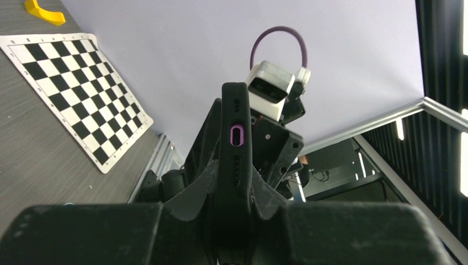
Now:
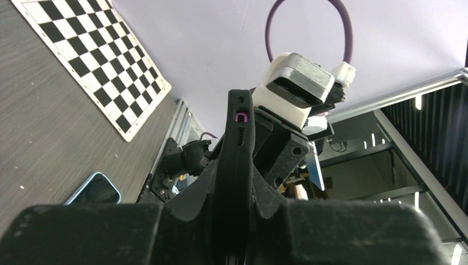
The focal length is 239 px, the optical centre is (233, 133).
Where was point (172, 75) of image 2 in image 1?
[154, 111]
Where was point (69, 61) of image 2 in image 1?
[49, 96]
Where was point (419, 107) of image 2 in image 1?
[401, 137]
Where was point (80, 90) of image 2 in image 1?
[58, 124]
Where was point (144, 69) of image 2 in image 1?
[126, 105]
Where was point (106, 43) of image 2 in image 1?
[88, 80]
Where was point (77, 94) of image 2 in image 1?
[54, 127]
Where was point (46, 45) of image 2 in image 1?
[28, 82]
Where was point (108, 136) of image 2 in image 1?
[84, 168]
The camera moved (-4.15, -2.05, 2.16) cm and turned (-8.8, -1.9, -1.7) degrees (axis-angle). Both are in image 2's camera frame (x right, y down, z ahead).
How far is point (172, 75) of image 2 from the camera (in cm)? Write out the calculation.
Same point in image 1: (154, 111)
Lens distortion: small
With the camera's turn undone = (154, 111) rotated by (8.8, 1.9, 1.7) degrees = (162, 71)
Disparity in x = 162 - 172 = -10 px
Pixels from centre = 162 - 233 = -71 px
Depth = (focal length * move right - pixels from centre * move ahead) / disparity = (239 * (-4.15) - (-71) * 2.16) / (-10) = (-991.85 - (-153.36)) / (-10) = -838.49 / (-10) = 83.8 cm
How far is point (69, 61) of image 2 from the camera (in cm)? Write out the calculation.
Same point in image 1: (49, 96)
Lens distortion: small
With the camera's turn undone = (49, 96) rotated by (8.8, 1.9, 1.7) degrees = (56, 53)
Disparity in x = 56 - 69 = -13 px
Pixels from centre = 56 - 233 = -177 px
Depth = (focal length * move right - pixels from centre * move ahead) / disparity = (239 * (-4.15) - (-177) * 2.16) / (-13) = (-991.85 - (-382.32)) / (-13) = -609.53 / (-13) = 46.9 cm
